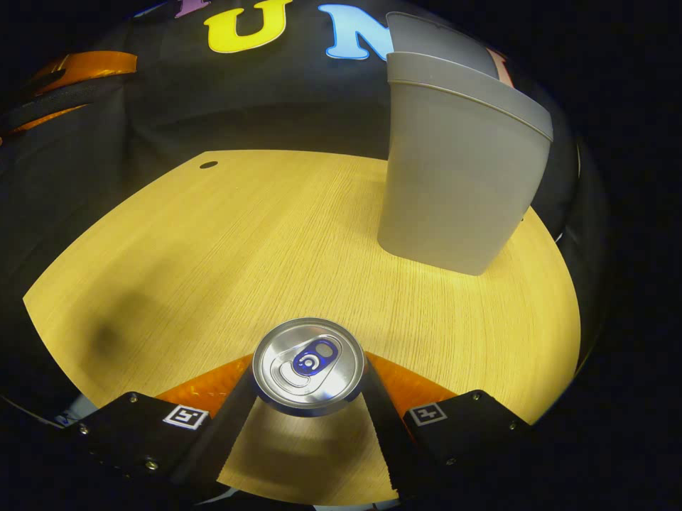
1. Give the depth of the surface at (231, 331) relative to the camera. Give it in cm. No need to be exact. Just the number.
21
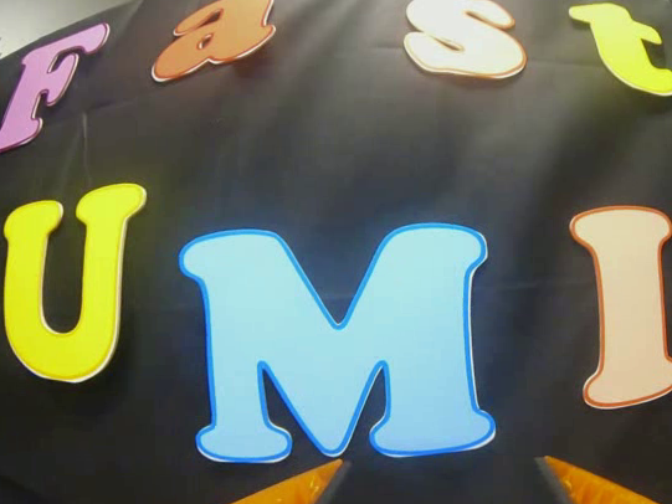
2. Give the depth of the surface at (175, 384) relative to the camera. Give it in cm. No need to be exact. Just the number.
43
